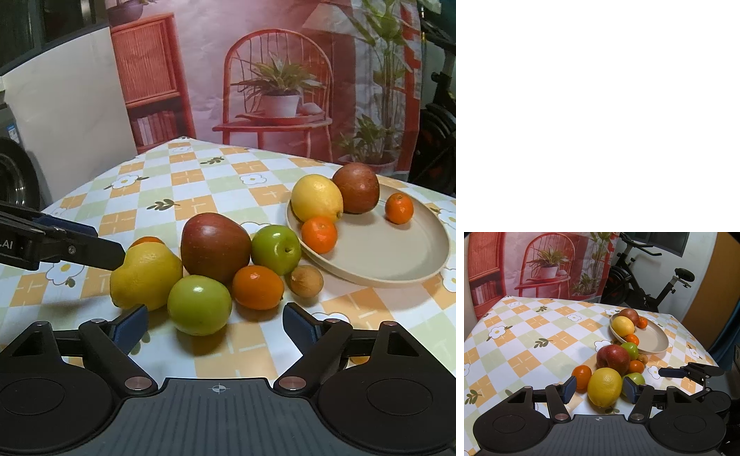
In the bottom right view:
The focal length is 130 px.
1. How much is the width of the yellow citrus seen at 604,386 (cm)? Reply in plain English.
Close to 5.1 centimetres.
